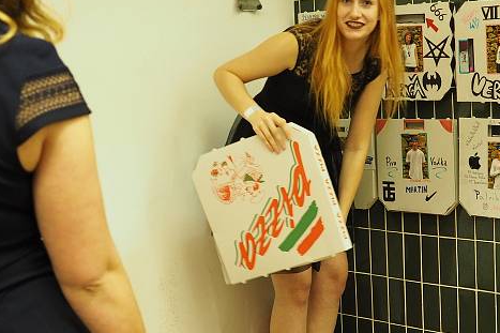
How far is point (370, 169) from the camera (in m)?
3.330
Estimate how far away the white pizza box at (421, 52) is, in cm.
312.5
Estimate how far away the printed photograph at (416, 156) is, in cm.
319.1
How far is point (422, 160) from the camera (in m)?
3.188
